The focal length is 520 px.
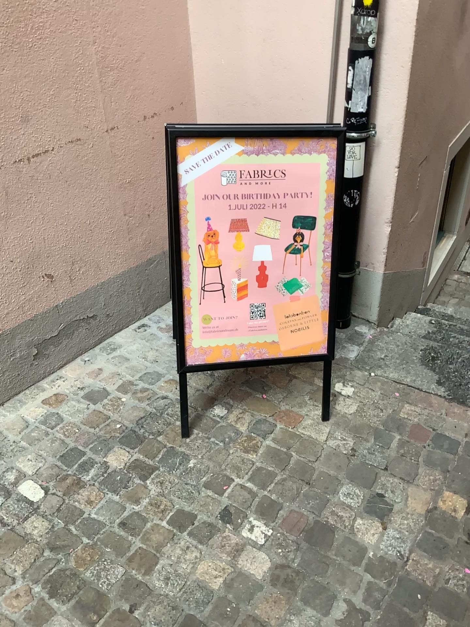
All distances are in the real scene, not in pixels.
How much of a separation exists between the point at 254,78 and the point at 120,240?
983 millimetres

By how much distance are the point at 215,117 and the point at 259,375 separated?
131 centimetres

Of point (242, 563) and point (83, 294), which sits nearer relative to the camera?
point (242, 563)

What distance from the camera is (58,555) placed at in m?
1.60

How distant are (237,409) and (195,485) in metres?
0.44

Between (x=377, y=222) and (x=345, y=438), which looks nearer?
(x=345, y=438)

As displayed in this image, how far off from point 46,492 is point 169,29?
6.56 ft

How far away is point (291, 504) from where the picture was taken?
5.84 ft

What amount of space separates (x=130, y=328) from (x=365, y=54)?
166 cm

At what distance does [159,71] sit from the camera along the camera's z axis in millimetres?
2369

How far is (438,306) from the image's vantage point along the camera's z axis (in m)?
3.84

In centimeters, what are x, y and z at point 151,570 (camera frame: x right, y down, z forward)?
(-25, 79, 156)

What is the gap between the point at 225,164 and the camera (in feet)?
6.02

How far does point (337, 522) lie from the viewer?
1729 millimetres

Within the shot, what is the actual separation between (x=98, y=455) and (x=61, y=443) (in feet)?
0.54

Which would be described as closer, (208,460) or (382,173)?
(208,460)

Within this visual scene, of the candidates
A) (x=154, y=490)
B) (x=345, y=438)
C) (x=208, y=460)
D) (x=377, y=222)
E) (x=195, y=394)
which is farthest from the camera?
(x=377, y=222)

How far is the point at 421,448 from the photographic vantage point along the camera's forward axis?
6.69ft

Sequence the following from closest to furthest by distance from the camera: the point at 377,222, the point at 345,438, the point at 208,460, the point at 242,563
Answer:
the point at 242,563 → the point at 208,460 → the point at 345,438 → the point at 377,222

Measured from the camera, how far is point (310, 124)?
190 centimetres

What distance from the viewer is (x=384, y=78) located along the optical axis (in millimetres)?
2107

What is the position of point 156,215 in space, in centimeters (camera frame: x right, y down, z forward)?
(-39, -46, 261)

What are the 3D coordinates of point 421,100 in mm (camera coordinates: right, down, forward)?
(989, -1090, 2754)
